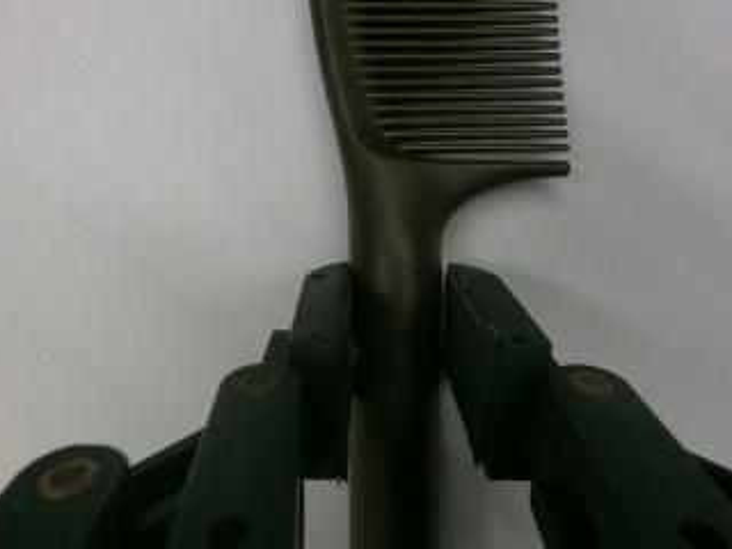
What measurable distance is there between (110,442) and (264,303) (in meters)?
0.053

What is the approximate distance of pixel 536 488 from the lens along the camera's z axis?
0.235 ft

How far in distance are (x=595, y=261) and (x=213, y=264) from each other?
0.087 m

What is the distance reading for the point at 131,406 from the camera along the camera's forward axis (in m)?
0.121

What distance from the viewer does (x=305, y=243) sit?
11.5 centimetres

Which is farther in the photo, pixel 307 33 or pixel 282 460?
pixel 307 33

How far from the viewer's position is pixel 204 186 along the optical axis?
11.5cm

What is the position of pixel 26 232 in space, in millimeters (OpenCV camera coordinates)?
(-83, -10, 118)

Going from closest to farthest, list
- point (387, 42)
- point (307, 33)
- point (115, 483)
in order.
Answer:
point (115, 483)
point (387, 42)
point (307, 33)

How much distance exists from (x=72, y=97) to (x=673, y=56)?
0.446 ft

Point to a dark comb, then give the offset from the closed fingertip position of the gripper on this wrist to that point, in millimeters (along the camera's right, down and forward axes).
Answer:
(399, 264), offset (-1, -10, -24)

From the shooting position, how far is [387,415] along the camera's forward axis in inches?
3.51

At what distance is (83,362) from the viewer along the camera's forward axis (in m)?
0.120

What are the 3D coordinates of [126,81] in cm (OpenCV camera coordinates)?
(-5.6, -4.5, 11.4)

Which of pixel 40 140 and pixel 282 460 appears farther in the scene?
pixel 40 140

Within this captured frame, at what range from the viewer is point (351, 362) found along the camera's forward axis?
7.8 cm

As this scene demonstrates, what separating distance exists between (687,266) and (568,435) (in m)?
0.072

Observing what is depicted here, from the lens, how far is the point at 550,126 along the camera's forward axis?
0.095m
